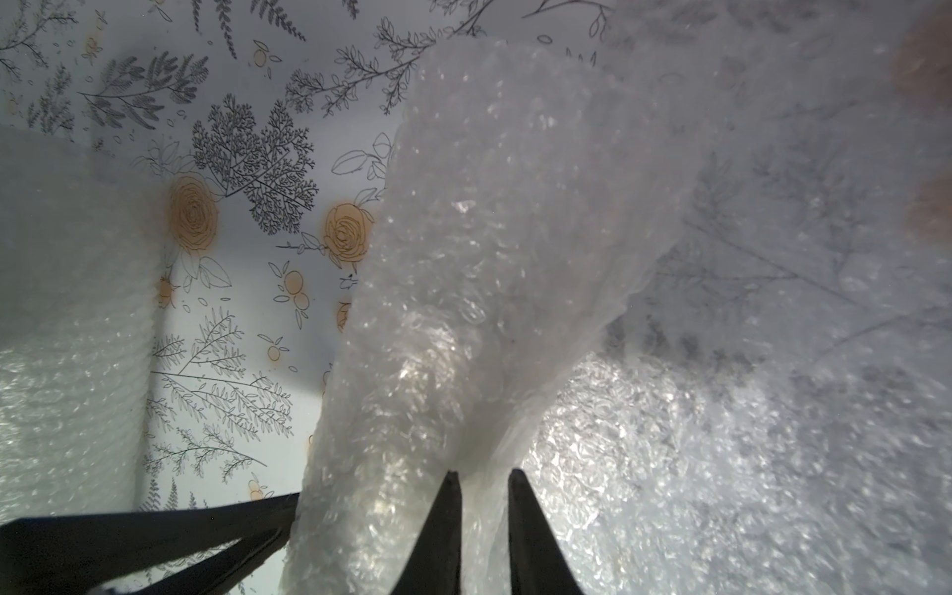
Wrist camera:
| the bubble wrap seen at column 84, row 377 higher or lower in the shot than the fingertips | higher |
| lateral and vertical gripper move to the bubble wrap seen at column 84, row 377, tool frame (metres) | left: 0.209 and down: 0.024 |
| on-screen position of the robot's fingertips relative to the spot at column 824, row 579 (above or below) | above |
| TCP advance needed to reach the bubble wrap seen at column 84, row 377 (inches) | 3.0 |
